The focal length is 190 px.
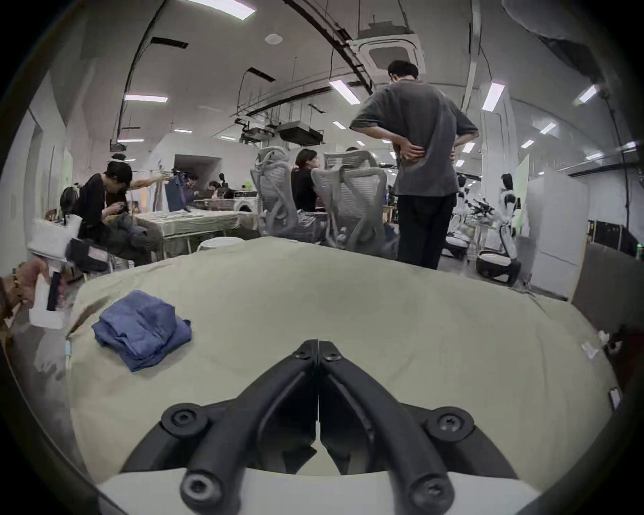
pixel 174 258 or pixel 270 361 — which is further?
pixel 174 258

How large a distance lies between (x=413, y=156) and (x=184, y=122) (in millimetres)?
7286

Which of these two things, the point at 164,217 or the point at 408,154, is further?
the point at 164,217

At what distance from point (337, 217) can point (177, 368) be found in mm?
1153

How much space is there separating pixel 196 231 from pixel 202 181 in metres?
5.673

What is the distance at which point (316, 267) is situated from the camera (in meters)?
0.750

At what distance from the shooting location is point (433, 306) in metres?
0.485

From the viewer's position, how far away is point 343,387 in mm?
65

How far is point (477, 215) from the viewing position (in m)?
2.524

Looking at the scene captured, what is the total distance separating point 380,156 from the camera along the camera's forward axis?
545.0 cm

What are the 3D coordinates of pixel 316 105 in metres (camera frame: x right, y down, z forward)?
(-0.192, -5.550, 5.541)

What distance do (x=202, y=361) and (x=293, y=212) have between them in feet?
4.479

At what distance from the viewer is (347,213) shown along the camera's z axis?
117.1cm

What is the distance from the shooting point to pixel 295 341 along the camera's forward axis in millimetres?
339

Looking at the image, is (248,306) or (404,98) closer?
(248,306)

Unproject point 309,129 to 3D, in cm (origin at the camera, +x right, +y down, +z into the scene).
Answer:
(-44.0, -448.1, 568.5)

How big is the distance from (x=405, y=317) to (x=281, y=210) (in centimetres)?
132.1

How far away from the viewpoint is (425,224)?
85.1 cm

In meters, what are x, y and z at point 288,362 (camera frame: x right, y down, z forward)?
(-0.016, 0.050, 0.081)

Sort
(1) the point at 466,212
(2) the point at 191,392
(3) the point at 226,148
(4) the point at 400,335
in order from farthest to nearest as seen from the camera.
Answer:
(3) the point at 226,148
(1) the point at 466,212
(4) the point at 400,335
(2) the point at 191,392

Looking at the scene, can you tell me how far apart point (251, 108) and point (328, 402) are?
25.501 ft

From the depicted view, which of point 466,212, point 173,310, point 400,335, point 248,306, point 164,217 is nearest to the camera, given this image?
point 173,310

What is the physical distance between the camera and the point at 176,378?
20.2 cm
